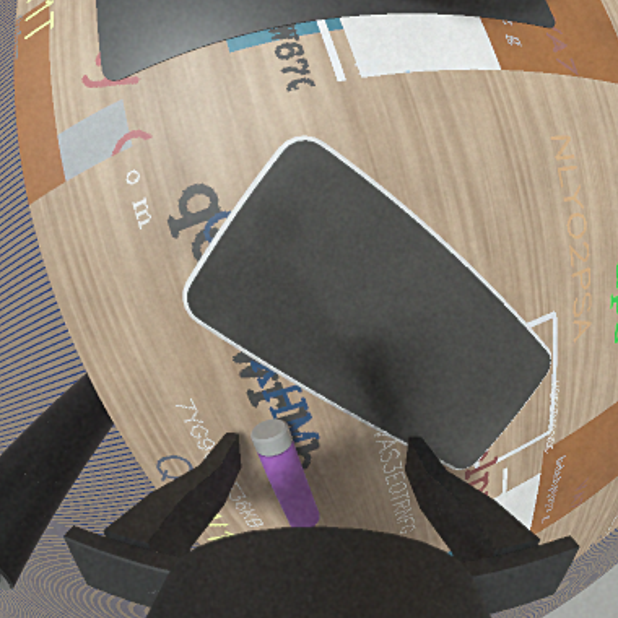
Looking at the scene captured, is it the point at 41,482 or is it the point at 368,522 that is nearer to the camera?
the point at 368,522

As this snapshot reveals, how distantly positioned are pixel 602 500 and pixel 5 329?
138.3cm

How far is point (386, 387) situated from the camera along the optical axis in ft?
0.418

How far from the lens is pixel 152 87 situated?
100 millimetres

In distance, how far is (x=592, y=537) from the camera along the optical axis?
0.217 metres

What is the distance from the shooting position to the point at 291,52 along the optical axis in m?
0.101

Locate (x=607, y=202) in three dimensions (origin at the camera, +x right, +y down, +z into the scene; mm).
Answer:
(160, -60, 125)

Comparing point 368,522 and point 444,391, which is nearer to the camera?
point 444,391

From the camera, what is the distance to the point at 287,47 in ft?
0.330

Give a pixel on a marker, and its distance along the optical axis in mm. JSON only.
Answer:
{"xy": [285, 472], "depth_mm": 125}

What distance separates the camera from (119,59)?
0.094m

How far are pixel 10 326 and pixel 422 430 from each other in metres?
1.181

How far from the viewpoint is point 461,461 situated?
0.142 metres

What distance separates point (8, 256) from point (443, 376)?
1146 mm

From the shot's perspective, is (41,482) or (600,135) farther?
(41,482)

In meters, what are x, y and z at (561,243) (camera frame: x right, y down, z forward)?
(0.121, -0.033, 0.129)

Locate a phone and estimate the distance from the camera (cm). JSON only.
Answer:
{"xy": [365, 306], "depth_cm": 11.9}

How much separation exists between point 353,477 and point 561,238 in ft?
0.507

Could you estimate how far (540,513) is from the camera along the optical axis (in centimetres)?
17.9
